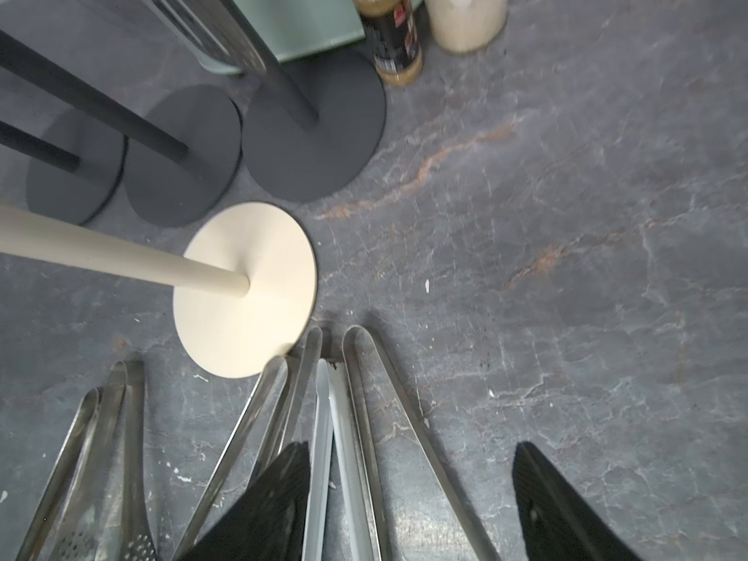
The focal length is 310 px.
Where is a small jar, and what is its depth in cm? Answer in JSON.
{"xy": [465, 22], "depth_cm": 23.6}
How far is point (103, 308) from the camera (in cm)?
30.6
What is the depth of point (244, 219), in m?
0.280
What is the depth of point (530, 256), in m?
0.222
